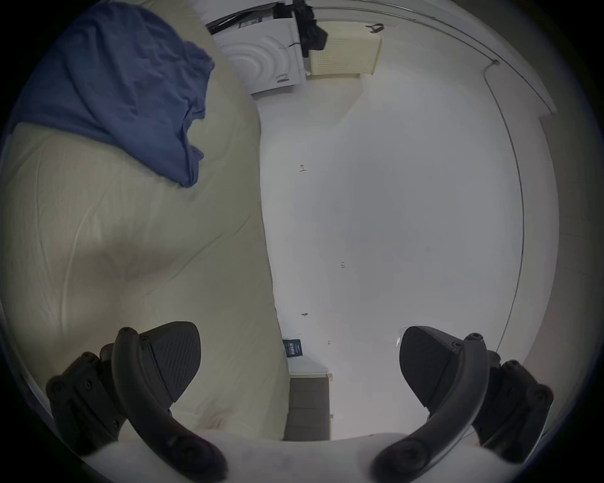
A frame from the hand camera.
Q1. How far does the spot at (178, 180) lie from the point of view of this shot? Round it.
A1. 34 centimeters.

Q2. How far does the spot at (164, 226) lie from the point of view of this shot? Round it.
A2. 31 centimeters.

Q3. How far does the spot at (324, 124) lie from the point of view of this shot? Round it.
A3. 102 centimeters.

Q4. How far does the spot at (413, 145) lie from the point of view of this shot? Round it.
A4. 97 centimeters.

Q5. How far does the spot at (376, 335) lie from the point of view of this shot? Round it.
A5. 117 centimeters.

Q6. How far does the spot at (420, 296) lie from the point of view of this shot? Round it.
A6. 111 centimeters.

